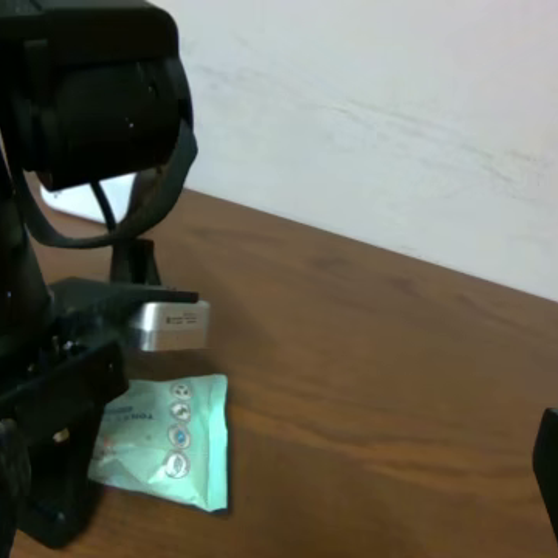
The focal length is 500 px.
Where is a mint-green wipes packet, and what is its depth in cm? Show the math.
Pixel: (161, 440)
Opposite edges: (158, 382), (158, 495)
Apparent size = 495 − 382 = 113 px
Real size ≈ 6.2 cm
Depth = focal length × real size / apparent size = 500 × 6.2 / 113 = 27.4 cm
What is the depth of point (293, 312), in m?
0.450
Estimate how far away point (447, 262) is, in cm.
61.5
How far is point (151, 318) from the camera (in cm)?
23.2
